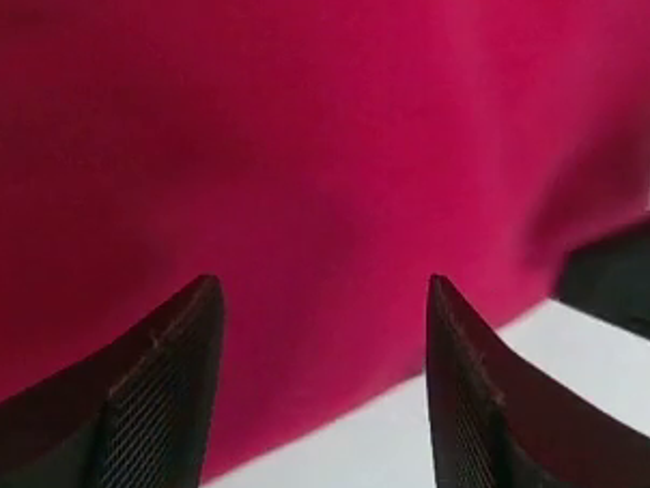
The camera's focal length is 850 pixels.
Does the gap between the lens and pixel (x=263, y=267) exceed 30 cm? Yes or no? No
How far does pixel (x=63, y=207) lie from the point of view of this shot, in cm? 16.6 cm
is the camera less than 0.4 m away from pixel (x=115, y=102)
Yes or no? Yes
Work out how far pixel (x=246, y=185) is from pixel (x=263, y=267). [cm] 2.0 cm
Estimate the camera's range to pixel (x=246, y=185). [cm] 18.9 cm
